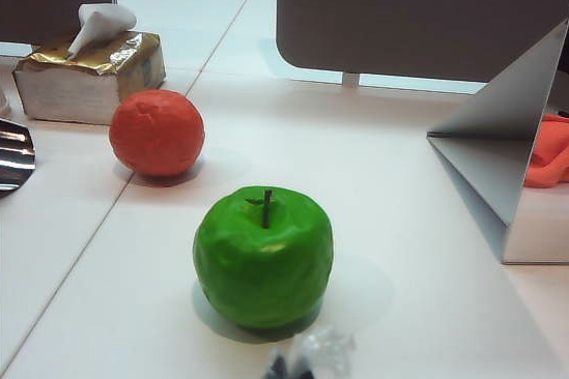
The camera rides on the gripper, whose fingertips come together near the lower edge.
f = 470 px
How far am I from the orange fruit at [157, 133], measured at the fingertips?
[A] 23.7 inches
[B] 12.1 inches
[C] 3.2 inches
[D] 6.2 inches
=> [B] 12.1 inches
